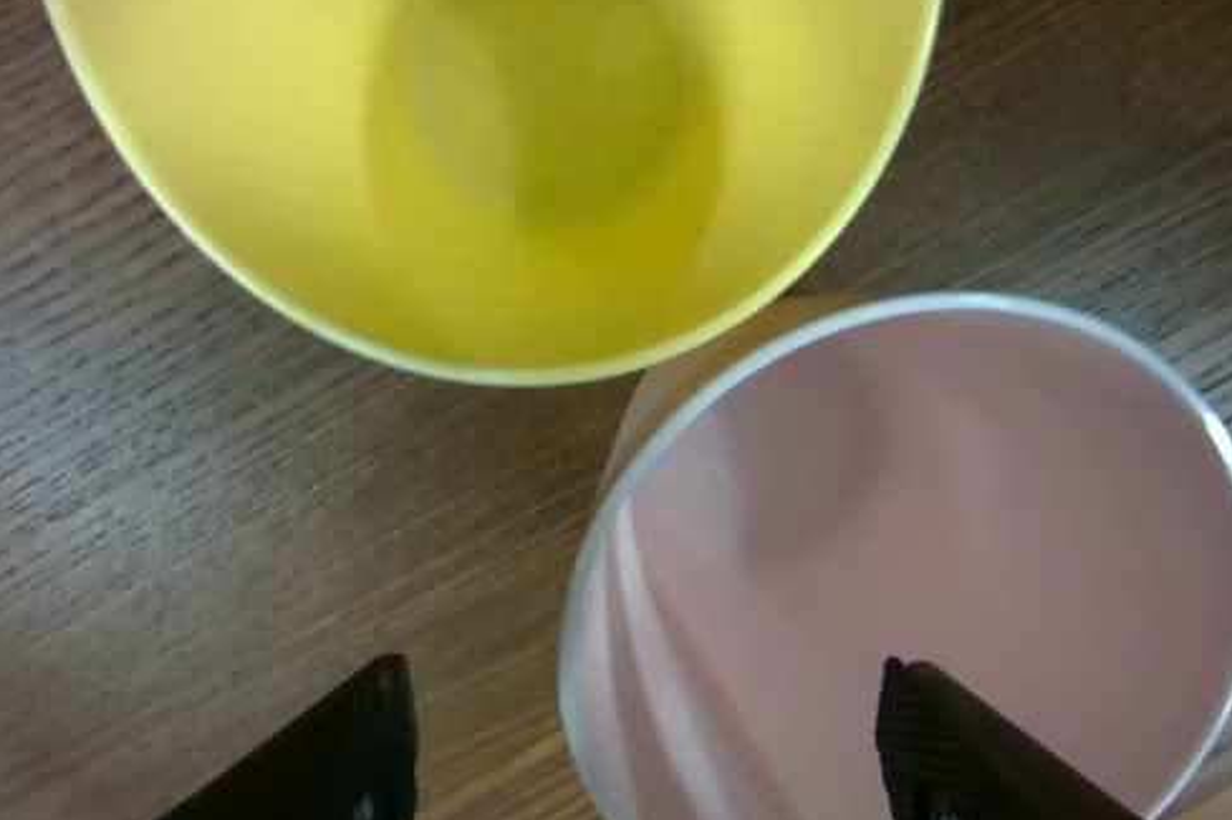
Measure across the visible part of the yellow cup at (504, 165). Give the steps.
Physical size ≈ 6.5 cm
Edges: (132, 165), (879, 165)
Size in pixels = 879 - 132 = 747 px
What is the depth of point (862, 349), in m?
0.16
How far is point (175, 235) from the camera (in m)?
0.15
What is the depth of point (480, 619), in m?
0.17
